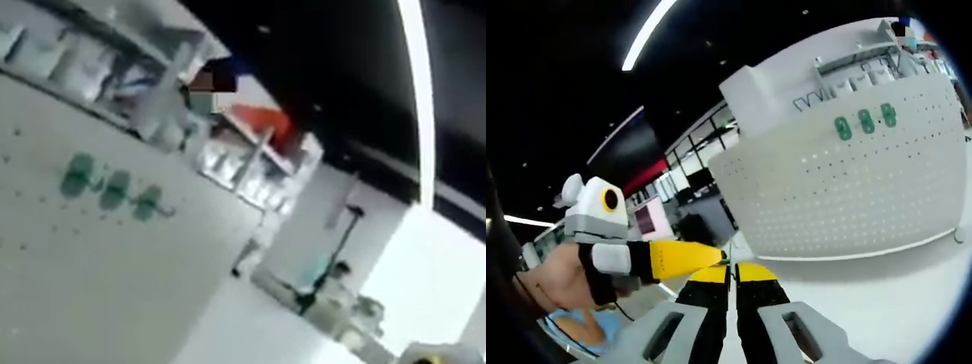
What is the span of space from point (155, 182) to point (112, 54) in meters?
2.848

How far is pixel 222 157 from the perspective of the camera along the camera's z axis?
12.338 ft

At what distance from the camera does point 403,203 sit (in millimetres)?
5613

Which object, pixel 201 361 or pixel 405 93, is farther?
pixel 405 93

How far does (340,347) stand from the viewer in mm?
1783

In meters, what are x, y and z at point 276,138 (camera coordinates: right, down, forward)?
(0.451, -0.591, 4.964)

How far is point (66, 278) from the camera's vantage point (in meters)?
0.360

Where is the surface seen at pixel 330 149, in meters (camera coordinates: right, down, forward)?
(1.356, -0.549, 5.670)

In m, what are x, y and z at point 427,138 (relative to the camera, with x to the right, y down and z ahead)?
(1.796, -0.505, 3.283)

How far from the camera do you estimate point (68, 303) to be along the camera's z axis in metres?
0.374

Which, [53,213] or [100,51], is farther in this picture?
[100,51]

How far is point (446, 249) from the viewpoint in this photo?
5104 millimetres

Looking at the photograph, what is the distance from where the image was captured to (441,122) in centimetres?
345.1

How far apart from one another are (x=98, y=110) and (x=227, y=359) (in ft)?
6.727

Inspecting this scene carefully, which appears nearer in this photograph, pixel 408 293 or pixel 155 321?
pixel 155 321

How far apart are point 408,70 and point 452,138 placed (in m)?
1.129

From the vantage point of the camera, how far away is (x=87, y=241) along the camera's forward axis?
368 mm

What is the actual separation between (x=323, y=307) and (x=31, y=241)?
3.295m

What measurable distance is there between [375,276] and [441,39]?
12.695 ft

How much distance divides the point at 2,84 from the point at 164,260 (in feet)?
1.020

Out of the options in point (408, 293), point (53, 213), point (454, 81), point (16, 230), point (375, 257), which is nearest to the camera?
point (16, 230)

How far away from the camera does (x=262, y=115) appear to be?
15.289 feet

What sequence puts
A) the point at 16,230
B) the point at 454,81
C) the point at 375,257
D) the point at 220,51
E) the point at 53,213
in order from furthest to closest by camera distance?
1. the point at 375,257
2. the point at 220,51
3. the point at 454,81
4. the point at 53,213
5. the point at 16,230
